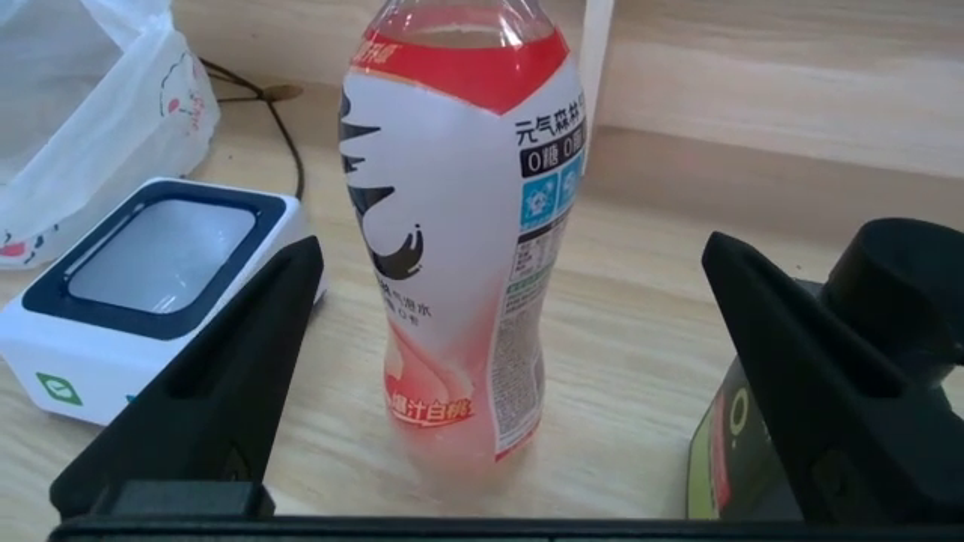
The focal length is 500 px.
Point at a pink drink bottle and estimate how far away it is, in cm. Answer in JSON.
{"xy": [451, 226], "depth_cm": 11.5}
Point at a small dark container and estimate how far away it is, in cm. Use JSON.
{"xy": [904, 286], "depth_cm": 11.0}
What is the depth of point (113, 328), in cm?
20.3
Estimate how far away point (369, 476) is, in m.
0.23
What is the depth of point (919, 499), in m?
0.06
